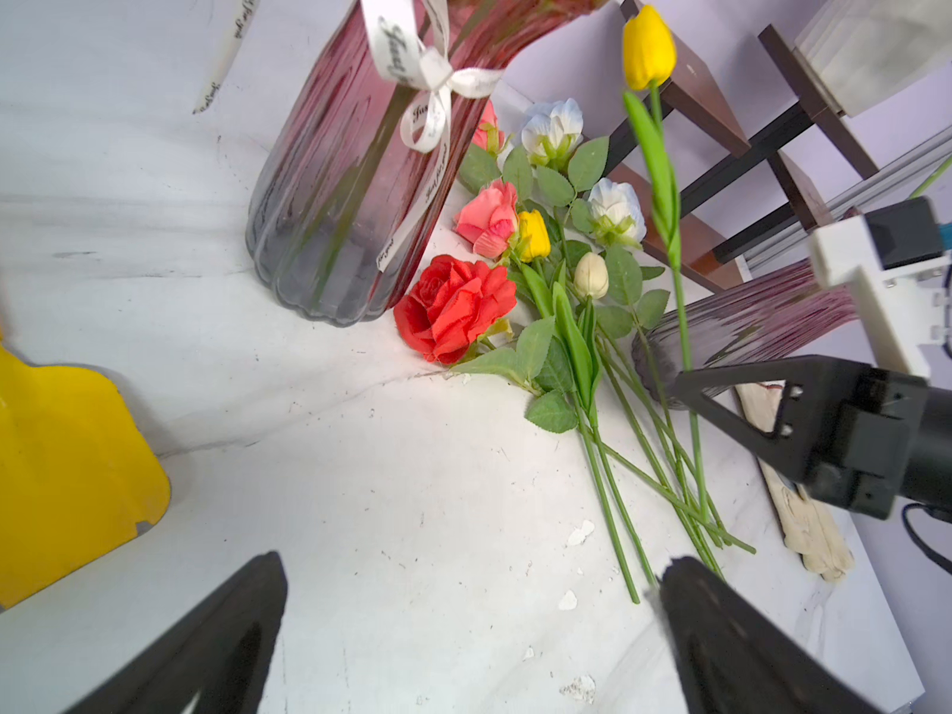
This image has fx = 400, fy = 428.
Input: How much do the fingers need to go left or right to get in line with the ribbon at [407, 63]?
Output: The sideways correction needed to align the end effector with the ribbon at [407, 63] is 1.5 centimetres to the left.
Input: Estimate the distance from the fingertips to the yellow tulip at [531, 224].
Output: Measured at the fingertips, my distance to the yellow tulip at [531, 224] is 32.6 centimetres.
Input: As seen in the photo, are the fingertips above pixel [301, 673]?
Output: Yes.
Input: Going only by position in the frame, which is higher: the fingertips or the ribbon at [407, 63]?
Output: The ribbon at [407, 63] is higher in the frame.
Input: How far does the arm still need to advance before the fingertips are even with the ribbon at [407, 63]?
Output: Looking down the gripper's axis, the fingertips are behind the ribbon at [407, 63] by 4.1 centimetres.
